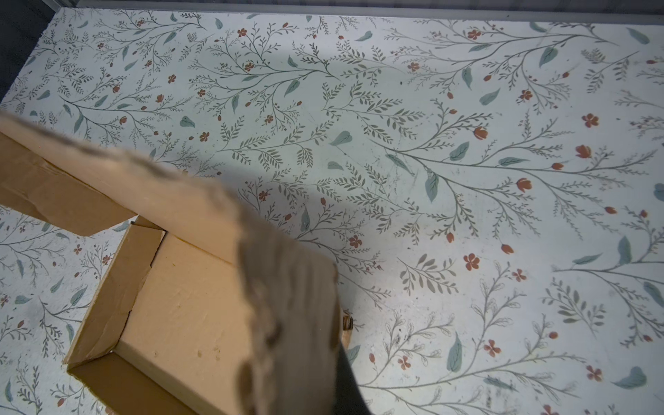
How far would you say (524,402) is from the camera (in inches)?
8.60

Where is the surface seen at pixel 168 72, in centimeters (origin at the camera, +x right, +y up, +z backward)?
(-27.1, 21.8, -41.8)

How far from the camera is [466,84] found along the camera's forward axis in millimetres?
311

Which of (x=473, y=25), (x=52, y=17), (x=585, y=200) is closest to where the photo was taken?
(x=585, y=200)

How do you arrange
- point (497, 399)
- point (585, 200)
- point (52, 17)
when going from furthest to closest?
point (52, 17), point (585, 200), point (497, 399)

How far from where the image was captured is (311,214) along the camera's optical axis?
0.996 feet

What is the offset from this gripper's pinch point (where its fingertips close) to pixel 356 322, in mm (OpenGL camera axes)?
(42, -76, -167)

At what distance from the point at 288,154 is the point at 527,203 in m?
0.294

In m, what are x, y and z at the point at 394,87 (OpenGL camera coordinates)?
(0.105, 0.152, -0.329)

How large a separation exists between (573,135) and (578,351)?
21.7 cm

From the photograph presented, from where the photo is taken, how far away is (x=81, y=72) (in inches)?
18.18

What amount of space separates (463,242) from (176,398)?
0.358m

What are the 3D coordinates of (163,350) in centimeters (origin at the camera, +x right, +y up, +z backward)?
(-18.2, -16.3, -27.2)

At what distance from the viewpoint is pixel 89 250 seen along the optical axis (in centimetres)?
35.1

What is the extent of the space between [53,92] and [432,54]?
2.301 feet

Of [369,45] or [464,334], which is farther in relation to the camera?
[369,45]

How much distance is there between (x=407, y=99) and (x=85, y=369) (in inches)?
19.31

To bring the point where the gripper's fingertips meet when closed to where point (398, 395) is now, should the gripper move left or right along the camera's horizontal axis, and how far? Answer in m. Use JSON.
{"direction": "right", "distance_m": 0.081}

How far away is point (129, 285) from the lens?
28.4 cm

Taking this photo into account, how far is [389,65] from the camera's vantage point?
0.340 meters

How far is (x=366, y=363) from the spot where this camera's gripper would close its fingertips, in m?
0.198

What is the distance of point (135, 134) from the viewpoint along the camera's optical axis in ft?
1.294

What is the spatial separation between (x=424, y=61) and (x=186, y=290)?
427 mm

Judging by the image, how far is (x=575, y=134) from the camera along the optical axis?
270mm

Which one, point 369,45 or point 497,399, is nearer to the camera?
point 497,399

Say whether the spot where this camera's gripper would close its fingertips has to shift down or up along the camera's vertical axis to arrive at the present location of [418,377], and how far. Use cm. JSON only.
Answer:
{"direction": "down", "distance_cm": 11.8}

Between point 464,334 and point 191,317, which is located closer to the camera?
point 464,334
